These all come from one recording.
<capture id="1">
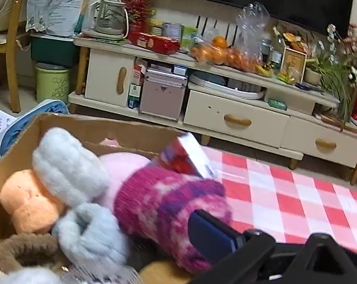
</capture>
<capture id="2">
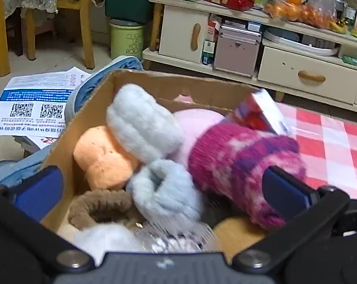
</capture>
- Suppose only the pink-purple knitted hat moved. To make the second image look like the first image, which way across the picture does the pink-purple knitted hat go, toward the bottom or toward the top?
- toward the bottom
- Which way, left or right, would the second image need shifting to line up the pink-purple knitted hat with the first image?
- left
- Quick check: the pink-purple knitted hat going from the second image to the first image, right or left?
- left
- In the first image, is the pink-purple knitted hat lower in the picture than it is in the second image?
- yes
